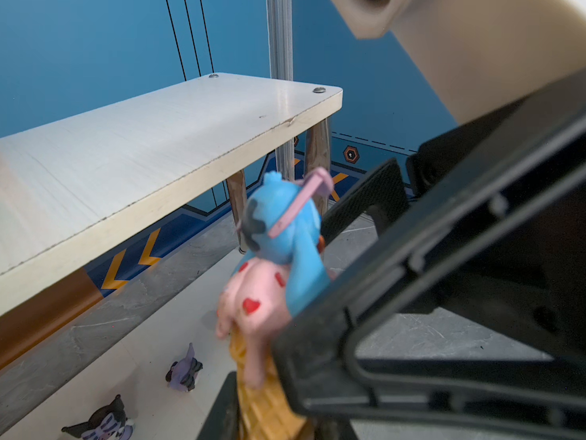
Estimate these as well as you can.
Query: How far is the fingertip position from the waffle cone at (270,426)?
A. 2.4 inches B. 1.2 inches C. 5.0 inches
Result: B
